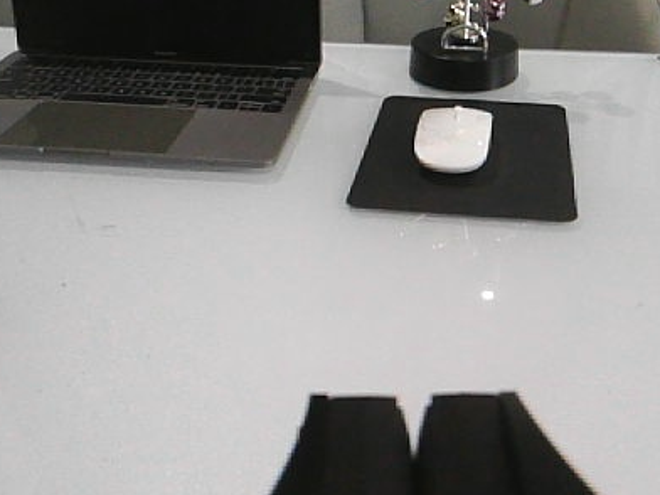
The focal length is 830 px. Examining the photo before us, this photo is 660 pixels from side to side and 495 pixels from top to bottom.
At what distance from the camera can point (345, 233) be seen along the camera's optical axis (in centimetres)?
56.0

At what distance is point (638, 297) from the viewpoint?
19.19 inches

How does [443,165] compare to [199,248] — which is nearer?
[199,248]

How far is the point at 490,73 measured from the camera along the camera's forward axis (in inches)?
29.91

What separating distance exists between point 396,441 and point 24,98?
70.9cm

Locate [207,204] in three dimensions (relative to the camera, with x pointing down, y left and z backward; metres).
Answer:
(-0.031, 0.086, -0.599)

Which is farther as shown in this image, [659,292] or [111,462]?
[659,292]

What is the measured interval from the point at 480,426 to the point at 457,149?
524mm

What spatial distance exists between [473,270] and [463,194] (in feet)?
0.312

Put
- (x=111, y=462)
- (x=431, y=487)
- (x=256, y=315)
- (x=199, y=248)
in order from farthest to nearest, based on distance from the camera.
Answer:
(x=199, y=248) → (x=256, y=315) → (x=111, y=462) → (x=431, y=487)

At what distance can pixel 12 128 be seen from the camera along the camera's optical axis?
2.270ft

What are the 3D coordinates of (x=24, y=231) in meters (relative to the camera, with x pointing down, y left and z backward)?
(-0.011, 0.202, -0.575)

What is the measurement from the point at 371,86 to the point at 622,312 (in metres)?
0.382

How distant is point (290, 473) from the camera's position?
9.8cm

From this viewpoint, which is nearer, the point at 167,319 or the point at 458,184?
the point at 167,319

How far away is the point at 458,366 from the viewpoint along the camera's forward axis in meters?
0.442

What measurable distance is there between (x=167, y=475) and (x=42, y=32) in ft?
1.916

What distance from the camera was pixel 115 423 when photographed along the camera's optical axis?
0.418 m

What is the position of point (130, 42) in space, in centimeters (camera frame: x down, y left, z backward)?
(-19.9, 19.3, -82.7)

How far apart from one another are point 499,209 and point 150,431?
0.286 metres

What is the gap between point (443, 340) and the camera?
46.0 centimetres

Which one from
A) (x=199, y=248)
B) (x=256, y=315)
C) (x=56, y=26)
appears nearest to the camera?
(x=256, y=315)

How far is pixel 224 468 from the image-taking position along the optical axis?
0.390m
